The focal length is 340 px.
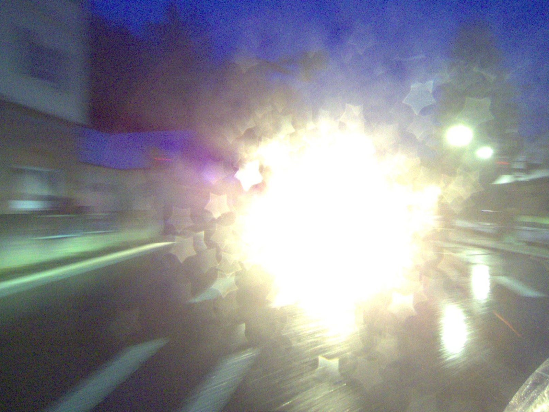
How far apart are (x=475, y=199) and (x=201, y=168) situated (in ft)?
123

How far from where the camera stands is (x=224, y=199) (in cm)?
3946

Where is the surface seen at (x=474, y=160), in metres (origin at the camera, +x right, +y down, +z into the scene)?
(24.52, -5.35, 41.96)

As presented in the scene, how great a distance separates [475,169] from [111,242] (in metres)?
49.2

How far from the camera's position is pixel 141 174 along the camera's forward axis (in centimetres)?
2539

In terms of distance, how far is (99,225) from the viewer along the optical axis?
8.94m

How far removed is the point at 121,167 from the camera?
25.1 m

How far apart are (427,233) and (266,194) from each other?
36.8 meters

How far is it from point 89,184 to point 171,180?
17.6 feet

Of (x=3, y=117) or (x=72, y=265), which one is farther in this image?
(x=3, y=117)

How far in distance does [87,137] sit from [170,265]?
11.3 m

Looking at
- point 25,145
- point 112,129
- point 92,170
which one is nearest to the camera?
point 25,145

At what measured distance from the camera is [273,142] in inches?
1872

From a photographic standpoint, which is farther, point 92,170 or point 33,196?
point 92,170

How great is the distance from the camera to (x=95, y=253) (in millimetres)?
8224

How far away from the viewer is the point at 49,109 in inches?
420

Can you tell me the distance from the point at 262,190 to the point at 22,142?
4258 cm

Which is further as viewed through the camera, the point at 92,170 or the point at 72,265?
the point at 92,170

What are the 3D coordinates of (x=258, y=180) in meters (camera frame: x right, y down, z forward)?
(-2.30, -3.59, 49.62)

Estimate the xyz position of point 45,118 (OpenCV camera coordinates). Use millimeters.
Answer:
(-7260, -2648, 10720)

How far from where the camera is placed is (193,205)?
30.3 metres

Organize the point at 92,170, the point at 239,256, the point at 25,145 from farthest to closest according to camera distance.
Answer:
the point at 92,170 → the point at 25,145 → the point at 239,256

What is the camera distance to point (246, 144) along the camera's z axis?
57968 mm
